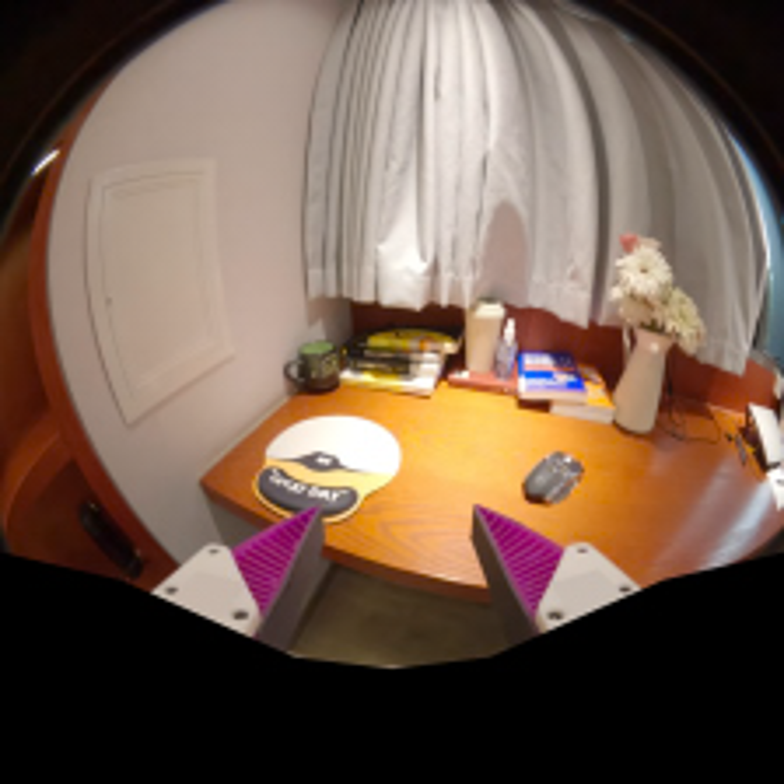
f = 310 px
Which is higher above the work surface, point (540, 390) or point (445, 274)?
Point (445, 274).
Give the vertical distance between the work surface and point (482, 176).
Around 0.463 m.
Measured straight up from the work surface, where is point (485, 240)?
Around 0.327 m.
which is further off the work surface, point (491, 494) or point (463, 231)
Point (463, 231).
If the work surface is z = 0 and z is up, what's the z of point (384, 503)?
Around 0.000 m.
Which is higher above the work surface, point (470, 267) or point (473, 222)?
Point (473, 222).
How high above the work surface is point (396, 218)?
Around 0.367 m.
